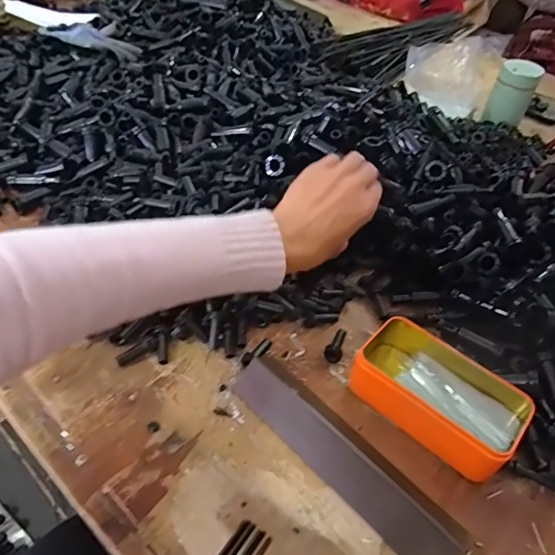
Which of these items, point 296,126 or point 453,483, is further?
point 296,126

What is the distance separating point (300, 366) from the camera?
0.463 m

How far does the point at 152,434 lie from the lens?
0.403 metres

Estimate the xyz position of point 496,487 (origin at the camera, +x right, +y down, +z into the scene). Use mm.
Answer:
(183, 176, 392)

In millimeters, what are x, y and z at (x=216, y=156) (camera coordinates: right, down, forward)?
(-74, -147, 569)

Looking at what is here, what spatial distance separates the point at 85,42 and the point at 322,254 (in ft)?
2.243

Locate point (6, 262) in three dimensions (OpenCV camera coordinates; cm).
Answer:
(-16.3, -0.9, 28.2)

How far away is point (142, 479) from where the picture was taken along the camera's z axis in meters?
0.378

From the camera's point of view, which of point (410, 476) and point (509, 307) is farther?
point (509, 307)

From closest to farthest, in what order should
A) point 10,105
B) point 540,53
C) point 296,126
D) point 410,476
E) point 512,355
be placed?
point 410,476, point 512,355, point 296,126, point 10,105, point 540,53

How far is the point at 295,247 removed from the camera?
39.3 cm

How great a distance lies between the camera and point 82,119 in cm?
65.6

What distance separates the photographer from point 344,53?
0.904 meters

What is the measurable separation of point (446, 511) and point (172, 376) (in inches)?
10.34

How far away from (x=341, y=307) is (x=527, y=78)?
524 mm

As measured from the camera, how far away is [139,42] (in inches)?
34.16

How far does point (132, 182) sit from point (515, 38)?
1930mm

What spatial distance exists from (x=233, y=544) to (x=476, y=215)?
430 millimetres

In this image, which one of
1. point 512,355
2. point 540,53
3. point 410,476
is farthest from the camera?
point 540,53

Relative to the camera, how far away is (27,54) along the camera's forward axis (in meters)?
0.802

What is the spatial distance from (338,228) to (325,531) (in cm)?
24.1

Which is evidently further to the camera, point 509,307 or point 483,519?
point 509,307

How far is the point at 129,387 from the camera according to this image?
1.415 feet
